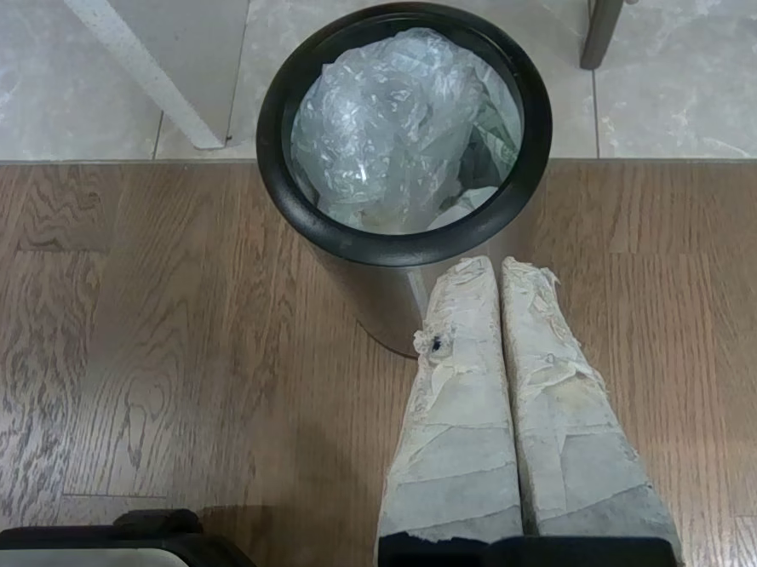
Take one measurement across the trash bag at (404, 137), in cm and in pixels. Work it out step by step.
Actual size ~ 13.3 cm
Endpoints: (350, 49), (445, 204)
Size in pixels = sqrt((445 - 350)**2 + (204 - 49)**2) = 182 px
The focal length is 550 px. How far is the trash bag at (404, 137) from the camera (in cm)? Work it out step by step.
Depth = focal length * actual size / size in pixels = 550 * 13.3 / 182 = 40.2 cm
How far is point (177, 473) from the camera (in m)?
0.656
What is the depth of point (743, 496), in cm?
61.9
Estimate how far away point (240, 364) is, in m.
0.686
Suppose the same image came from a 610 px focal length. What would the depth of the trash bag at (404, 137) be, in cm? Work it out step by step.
Depth = focal length * actual size / size in pixels = 610 * 13.3 / 182 = 44.6 cm
